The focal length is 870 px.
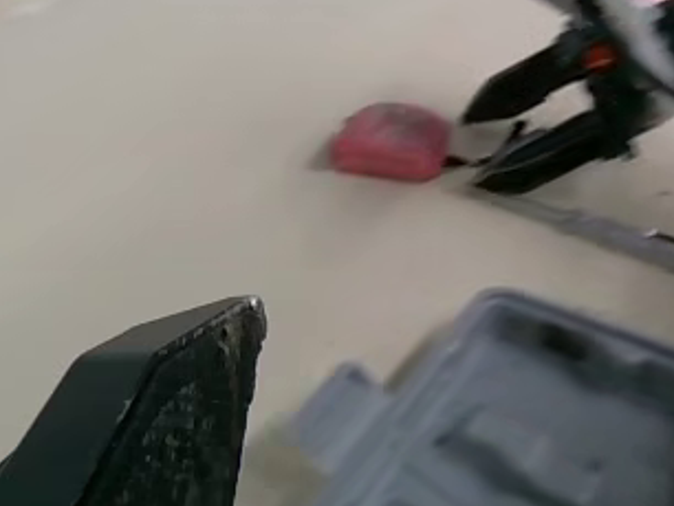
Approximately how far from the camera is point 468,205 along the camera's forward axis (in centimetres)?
43.5

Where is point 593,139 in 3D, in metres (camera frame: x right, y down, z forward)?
(0.129, -0.057, 0.424)

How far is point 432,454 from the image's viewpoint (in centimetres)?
28.9

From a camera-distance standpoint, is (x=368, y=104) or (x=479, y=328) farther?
(x=368, y=104)

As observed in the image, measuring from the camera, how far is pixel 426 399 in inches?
12.18

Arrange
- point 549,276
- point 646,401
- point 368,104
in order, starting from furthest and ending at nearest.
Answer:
point 368,104 → point 549,276 → point 646,401

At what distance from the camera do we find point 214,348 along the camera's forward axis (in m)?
0.092

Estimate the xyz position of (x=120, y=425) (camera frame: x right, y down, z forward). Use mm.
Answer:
(-16, 13, 70)

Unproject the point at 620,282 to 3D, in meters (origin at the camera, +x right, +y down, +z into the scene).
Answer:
(0.127, 0.013, 0.378)

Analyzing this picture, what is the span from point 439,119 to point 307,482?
260 mm

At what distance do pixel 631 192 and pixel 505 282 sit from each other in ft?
0.355

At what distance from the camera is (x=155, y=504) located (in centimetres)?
7.4

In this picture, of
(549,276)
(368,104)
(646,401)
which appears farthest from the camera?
(368,104)

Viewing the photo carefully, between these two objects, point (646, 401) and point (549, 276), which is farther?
point (549, 276)

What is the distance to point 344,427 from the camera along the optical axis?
0.297 meters

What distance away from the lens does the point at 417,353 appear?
34.1 centimetres

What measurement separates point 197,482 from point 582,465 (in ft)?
0.742

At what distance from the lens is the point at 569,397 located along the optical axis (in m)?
0.311

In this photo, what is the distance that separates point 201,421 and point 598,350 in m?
0.263

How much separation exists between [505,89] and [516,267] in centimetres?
12.1

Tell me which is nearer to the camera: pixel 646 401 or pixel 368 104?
pixel 646 401

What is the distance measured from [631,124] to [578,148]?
29 mm

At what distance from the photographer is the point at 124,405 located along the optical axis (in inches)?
2.85
